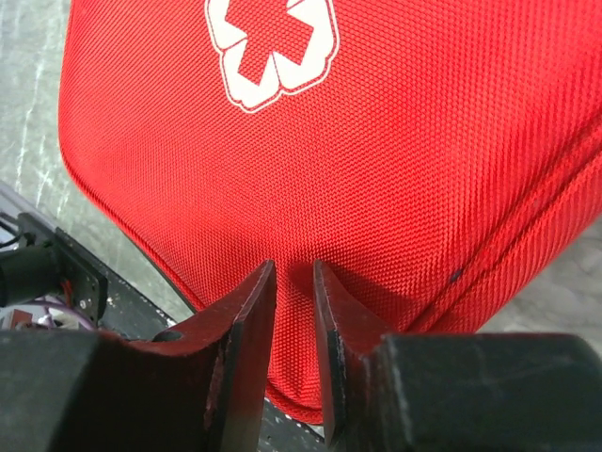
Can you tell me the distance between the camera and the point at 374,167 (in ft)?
0.427

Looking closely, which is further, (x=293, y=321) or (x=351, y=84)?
(x=293, y=321)

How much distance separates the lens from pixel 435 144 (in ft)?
0.387

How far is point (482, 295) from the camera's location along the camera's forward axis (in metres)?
0.121

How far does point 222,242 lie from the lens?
0.172 meters

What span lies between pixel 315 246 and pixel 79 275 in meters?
0.378

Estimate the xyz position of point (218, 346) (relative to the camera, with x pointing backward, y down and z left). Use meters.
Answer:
(-0.071, 0.023, 0.017)

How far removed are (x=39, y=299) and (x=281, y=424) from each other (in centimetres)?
33.6

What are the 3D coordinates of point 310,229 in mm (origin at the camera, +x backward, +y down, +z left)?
(-147, 2, -1)

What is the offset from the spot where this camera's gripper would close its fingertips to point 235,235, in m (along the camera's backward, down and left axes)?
(-0.018, -0.013, 0.028)

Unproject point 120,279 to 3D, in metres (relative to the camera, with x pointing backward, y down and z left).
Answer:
(-0.389, 0.058, 0.198)

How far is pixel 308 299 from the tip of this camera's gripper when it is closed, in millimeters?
14

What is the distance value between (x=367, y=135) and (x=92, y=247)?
1.285 ft

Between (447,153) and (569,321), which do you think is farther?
(569,321)

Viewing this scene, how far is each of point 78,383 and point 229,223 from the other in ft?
0.448

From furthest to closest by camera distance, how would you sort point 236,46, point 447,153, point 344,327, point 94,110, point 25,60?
1. point 25,60
2. point 94,110
3. point 236,46
4. point 447,153
5. point 344,327

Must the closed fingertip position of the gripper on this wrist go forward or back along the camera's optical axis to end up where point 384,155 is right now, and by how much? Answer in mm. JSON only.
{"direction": "back", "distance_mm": 22}

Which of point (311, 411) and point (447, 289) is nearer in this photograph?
point (447, 289)

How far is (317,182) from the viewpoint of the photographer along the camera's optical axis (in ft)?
0.468

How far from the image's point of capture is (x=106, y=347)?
3.8cm

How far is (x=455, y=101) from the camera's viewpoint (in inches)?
4.45

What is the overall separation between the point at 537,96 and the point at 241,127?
108mm

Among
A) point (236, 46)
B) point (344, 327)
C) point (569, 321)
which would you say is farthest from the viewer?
point (569, 321)

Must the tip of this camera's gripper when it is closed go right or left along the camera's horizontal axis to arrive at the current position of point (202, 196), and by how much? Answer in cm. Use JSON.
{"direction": "left", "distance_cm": 4.5}

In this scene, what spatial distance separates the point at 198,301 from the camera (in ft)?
0.602

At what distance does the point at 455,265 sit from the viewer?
120 millimetres

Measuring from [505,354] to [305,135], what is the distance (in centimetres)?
12.0
